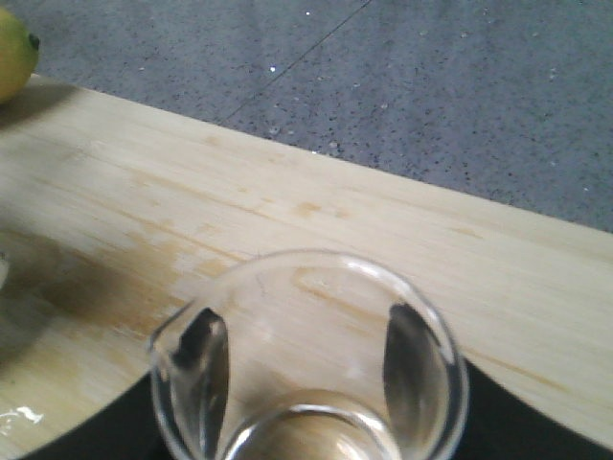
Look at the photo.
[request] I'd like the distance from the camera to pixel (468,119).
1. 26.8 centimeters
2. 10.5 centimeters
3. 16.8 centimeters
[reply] 1
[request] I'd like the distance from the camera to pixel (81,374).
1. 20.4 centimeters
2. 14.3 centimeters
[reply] 2
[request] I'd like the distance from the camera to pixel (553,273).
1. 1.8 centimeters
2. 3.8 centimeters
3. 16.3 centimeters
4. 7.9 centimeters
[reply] 3
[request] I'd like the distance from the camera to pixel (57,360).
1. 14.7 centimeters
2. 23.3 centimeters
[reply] 1
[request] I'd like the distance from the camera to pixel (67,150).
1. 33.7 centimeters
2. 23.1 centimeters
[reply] 2
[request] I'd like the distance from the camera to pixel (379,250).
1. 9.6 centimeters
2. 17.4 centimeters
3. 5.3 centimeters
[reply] 2
